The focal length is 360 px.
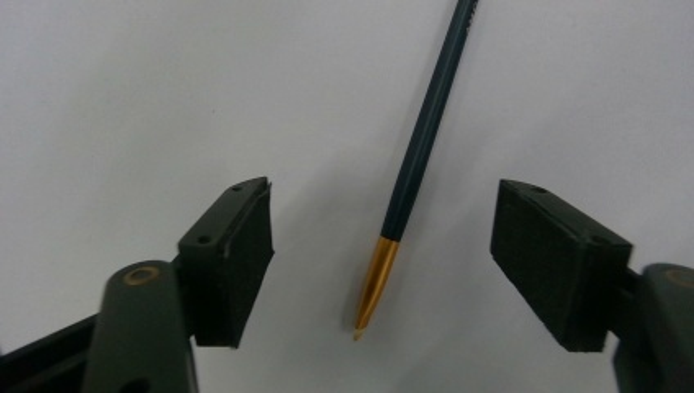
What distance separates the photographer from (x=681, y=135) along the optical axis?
0.383 ft

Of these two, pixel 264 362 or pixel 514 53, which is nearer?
pixel 514 53

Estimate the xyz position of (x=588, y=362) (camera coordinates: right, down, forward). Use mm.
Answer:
(91, 62, 131)

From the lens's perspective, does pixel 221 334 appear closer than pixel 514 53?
Yes

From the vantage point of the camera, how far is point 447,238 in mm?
131

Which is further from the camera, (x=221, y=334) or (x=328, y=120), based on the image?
(x=328, y=120)

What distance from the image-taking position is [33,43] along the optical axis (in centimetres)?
13.8

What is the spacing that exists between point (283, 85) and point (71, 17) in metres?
0.09

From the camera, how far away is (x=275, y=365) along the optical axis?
14.5 centimetres

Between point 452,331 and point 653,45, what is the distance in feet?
0.39

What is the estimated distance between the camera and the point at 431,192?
129mm

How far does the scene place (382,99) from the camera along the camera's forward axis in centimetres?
12.6

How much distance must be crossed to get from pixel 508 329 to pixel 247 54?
0.14 metres

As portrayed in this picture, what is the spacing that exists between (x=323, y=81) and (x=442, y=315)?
98 millimetres

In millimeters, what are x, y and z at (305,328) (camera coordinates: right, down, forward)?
(-16, 53, 142)

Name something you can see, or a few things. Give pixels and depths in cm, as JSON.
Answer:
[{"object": "gold ferrule", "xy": [375, 277], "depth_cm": 13.0}]

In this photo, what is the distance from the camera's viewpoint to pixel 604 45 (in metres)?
0.12

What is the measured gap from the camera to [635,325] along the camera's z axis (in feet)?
0.20
